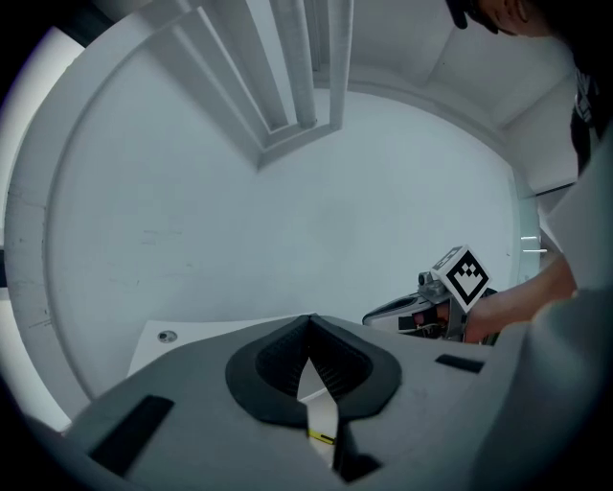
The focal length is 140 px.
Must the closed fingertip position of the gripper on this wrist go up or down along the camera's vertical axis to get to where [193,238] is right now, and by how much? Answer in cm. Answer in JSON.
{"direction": "up", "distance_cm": 8.4}

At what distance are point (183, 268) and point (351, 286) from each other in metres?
0.858

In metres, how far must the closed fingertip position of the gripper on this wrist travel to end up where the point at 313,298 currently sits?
0.775

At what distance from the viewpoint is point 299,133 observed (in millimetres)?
898

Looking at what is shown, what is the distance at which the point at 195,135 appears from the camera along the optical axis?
402 millimetres

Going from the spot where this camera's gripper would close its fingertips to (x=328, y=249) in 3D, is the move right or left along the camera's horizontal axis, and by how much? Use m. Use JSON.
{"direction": "right", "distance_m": 0.109}

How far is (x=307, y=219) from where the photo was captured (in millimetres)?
864

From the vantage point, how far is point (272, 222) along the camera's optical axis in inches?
34.92

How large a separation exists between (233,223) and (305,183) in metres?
0.505

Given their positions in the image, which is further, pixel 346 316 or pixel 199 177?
pixel 346 316

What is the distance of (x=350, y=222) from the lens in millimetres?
834

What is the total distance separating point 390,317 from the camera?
177mm

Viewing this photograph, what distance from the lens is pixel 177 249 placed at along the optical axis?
1.499 feet

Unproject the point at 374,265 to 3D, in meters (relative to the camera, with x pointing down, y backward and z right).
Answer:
(0.117, -0.808, 0.396)

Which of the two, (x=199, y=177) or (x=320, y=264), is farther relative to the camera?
(x=320, y=264)

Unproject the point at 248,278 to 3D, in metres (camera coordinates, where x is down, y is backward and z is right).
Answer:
(0.215, -0.886, -0.385)

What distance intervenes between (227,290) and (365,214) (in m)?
0.962

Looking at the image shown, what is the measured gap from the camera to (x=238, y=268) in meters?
0.887

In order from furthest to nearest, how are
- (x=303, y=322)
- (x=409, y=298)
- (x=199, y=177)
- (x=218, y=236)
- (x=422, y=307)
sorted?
1. (x=218, y=236)
2. (x=199, y=177)
3. (x=409, y=298)
4. (x=422, y=307)
5. (x=303, y=322)

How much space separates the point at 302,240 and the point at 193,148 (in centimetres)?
70.2

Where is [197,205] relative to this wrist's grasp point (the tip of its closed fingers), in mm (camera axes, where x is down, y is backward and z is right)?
(-224, -413, -481)

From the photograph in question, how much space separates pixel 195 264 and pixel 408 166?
53.95 inches

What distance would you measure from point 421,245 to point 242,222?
3.783ft

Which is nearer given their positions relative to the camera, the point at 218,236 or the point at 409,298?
the point at 409,298

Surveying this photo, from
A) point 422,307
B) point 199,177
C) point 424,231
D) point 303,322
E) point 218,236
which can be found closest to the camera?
point 303,322

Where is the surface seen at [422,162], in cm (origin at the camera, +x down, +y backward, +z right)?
(-59.1, -78.7, 81.7)

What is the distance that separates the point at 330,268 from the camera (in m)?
0.834
